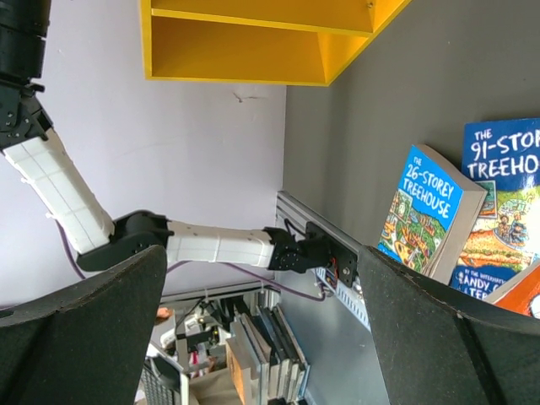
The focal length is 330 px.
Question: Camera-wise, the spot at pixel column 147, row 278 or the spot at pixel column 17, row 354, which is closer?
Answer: The spot at pixel column 17, row 354.

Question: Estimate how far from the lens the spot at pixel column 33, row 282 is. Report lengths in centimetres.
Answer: Approx. 81.8 centimetres.

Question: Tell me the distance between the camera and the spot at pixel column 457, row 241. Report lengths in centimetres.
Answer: Approx. 36.7 centimetres.

